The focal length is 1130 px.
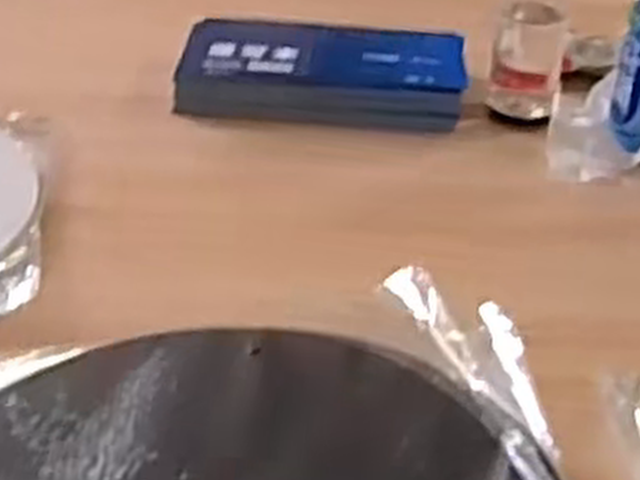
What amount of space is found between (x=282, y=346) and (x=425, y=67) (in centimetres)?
46.2

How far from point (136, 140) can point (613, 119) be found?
16.46 inches

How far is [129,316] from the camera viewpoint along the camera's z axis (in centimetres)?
77.0

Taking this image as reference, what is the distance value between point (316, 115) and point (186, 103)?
0.387ft

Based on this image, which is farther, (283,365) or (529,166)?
(529,166)

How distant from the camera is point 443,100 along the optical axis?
1.005m

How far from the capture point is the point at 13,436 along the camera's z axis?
57.6 cm

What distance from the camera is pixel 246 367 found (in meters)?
0.623

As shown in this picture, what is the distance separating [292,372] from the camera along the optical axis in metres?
0.620

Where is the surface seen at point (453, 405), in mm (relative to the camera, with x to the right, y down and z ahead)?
(71, 88, 598)

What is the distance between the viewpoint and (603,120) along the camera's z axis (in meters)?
0.991

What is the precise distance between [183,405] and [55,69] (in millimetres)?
880

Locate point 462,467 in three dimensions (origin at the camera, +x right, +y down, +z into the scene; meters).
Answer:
(0.071, 0.113, 0.561)

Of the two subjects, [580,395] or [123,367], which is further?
[580,395]

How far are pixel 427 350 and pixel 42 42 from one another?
2.965 feet

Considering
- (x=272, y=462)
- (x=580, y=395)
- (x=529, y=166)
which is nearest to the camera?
(x=272, y=462)

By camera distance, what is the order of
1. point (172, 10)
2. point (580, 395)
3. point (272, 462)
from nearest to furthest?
1. point (272, 462)
2. point (580, 395)
3. point (172, 10)

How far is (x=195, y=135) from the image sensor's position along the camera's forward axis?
0.992 meters

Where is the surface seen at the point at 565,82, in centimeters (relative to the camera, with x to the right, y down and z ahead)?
(22.9, -14.8, 103.7)

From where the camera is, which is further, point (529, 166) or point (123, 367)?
point (529, 166)

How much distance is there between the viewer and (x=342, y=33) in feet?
3.514

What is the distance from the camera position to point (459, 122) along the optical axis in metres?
1.031

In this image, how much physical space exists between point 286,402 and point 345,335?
0.058 m
